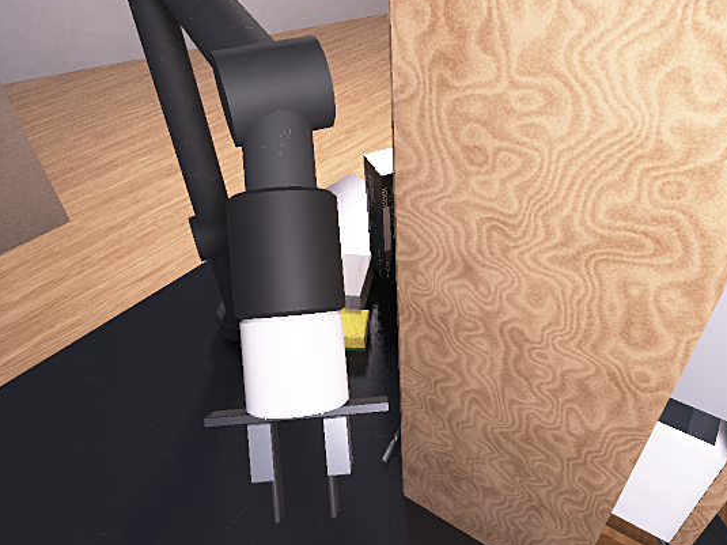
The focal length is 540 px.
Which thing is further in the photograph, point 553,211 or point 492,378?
point 492,378

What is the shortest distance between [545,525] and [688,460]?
17.4cm

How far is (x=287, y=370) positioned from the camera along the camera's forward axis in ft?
1.058

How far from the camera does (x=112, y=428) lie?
722 mm

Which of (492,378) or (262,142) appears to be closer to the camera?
(262,142)

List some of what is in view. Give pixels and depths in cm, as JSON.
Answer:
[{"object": "box", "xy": [356, 279], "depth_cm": 84.3}]

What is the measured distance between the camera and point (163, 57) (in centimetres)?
61.0

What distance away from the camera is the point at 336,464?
34.1cm

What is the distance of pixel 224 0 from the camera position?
394mm

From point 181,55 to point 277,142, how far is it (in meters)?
0.359

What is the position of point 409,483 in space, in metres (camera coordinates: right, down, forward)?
(0.051, 0.232, 0.597)

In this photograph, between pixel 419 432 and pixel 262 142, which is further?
pixel 419 432

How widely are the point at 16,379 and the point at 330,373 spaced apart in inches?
26.24

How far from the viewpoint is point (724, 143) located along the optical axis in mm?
224

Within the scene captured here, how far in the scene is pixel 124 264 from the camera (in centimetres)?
197.2

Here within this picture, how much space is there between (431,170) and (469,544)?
0.439m

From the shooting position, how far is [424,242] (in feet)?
1.203

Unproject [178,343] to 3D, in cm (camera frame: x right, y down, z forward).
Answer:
(-27.6, 10.6, 82.8)
